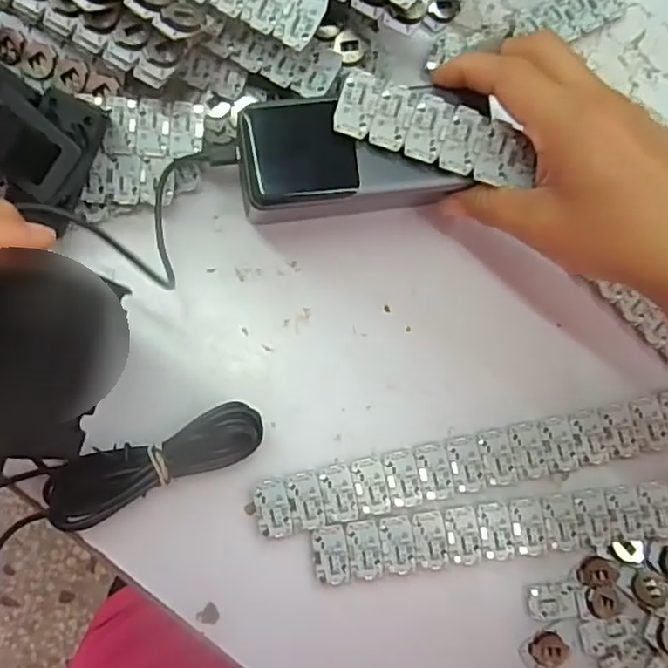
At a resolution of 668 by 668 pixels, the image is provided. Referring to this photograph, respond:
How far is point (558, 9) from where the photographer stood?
398 mm

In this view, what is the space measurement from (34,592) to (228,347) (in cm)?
88.7

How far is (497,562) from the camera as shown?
0.34m

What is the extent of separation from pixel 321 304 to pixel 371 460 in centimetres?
9.1

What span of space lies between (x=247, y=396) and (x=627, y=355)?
22.1 cm

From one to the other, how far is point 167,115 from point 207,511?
215mm

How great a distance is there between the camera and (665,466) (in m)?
0.36

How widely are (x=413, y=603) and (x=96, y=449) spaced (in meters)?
0.19

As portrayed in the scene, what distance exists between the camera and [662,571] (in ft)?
1.14

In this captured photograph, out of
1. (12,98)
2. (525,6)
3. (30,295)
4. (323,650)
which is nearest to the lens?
(30,295)

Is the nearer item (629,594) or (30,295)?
(30,295)

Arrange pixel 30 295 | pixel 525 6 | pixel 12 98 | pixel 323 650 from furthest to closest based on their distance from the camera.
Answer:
pixel 525 6 > pixel 323 650 > pixel 12 98 > pixel 30 295

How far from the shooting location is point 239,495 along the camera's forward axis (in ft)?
1.08

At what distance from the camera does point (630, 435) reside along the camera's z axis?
1.184ft

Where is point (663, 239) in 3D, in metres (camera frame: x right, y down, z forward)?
(0.132, -0.038, 0.263)

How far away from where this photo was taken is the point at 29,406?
0.24m

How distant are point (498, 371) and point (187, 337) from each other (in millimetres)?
176

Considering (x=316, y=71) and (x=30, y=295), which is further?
(x=316, y=71)

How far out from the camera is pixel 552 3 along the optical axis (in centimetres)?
39.9

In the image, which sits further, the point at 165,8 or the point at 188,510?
the point at 188,510

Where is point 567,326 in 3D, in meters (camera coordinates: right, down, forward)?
(0.134, -0.004, 0.371)

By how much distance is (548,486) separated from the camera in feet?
1.15

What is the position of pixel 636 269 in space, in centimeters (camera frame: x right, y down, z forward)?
(12.7, -2.7, 27.4)
